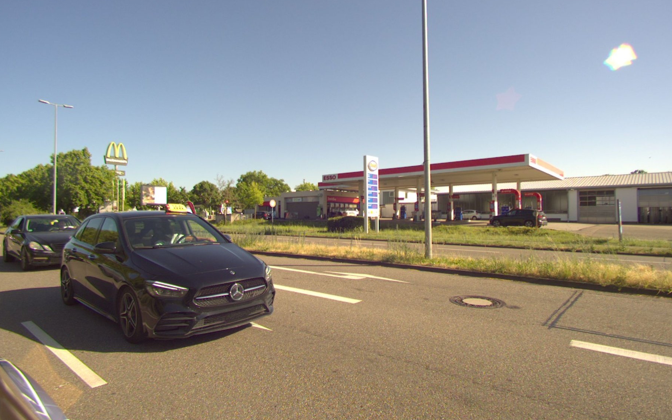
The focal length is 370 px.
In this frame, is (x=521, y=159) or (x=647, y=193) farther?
(x=647, y=193)

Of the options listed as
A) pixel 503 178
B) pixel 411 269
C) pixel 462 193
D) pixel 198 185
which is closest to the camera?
pixel 411 269

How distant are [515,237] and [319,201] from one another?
3402cm

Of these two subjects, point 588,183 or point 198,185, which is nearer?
point 588,183

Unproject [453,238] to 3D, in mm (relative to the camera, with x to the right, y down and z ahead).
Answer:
(8161, 1905, 26092)

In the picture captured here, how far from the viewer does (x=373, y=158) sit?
32.1 metres

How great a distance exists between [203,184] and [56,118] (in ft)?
140

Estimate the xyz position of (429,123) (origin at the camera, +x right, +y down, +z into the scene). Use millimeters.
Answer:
(2470, -2232, 9864)

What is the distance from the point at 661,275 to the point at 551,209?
162 feet

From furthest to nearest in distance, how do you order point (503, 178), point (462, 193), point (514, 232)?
point (462, 193) > point (503, 178) > point (514, 232)

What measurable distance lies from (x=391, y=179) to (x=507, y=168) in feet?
40.9

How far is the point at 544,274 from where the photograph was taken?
776 cm

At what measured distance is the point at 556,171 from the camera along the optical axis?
4009cm

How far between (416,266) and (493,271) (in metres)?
1.81

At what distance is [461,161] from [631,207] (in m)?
26.3

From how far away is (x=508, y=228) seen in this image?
30.0m

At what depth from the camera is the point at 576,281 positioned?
23.8ft

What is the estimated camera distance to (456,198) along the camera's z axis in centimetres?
4756

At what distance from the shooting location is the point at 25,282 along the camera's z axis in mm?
8157

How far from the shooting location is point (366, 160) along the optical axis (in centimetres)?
3120

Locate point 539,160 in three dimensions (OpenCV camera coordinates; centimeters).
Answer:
(1825, -433, 3381)

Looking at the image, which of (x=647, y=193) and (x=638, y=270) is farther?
(x=647, y=193)

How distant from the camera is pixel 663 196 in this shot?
144 feet
